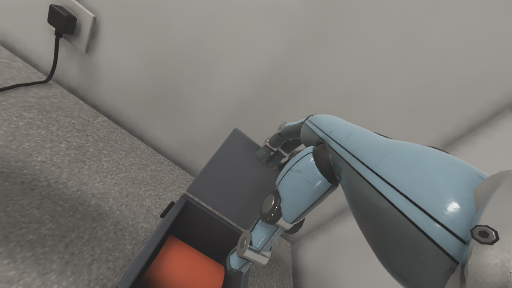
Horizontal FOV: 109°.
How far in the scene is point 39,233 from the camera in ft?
0.820

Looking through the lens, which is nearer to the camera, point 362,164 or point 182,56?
point 362,164

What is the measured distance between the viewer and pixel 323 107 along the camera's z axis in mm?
383

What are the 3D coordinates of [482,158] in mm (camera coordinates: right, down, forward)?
(402, 26, 324)

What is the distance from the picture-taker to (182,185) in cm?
45.2

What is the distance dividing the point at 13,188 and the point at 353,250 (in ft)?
2.004

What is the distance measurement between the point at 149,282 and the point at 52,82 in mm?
497

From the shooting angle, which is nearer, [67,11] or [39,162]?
[39,162]

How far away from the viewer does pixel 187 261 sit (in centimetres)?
26.1

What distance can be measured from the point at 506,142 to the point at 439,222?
1.528 feet

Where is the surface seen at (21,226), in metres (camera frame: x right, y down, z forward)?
(-0.313, 0.110, 0.244)

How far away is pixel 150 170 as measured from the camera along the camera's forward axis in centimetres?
42.4

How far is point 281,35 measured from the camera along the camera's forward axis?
0.337 m

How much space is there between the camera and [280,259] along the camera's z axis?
48.7cm

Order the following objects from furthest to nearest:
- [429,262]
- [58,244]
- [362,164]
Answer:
[58,244] > [362,164] > [429,262]

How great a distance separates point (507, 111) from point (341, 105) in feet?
0.959

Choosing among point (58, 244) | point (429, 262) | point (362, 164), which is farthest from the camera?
point (58, 244)

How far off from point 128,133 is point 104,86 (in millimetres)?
118

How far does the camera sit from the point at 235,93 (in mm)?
395

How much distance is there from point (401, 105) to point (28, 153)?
673 mm

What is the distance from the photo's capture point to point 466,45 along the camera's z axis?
1.012ft

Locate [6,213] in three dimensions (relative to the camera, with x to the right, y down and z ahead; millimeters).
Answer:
(-332, 93, 244)
